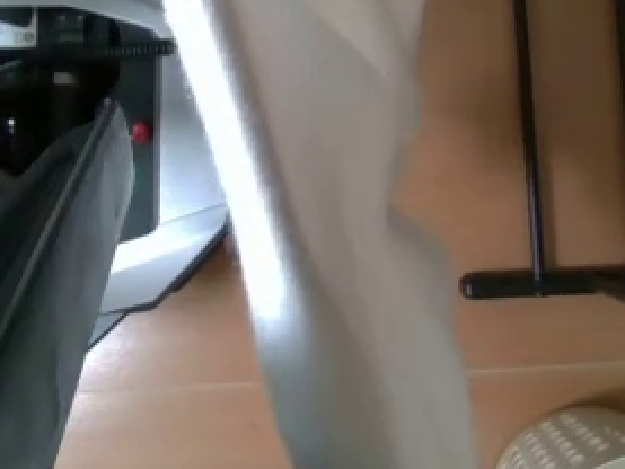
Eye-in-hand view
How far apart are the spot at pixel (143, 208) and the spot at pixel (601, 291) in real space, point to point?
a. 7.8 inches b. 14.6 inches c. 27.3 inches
c

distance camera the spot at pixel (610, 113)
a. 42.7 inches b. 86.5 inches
a

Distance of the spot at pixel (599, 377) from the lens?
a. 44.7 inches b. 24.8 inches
a

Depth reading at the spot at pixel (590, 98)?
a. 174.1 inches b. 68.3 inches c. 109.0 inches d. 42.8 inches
d

